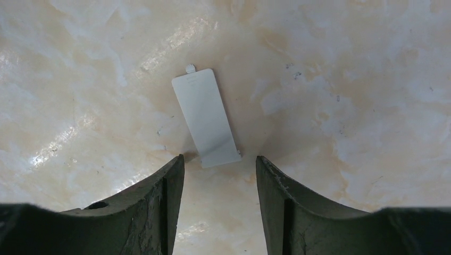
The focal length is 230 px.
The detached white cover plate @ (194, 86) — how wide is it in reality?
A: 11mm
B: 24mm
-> B
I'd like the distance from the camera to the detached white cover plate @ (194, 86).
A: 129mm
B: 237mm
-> A
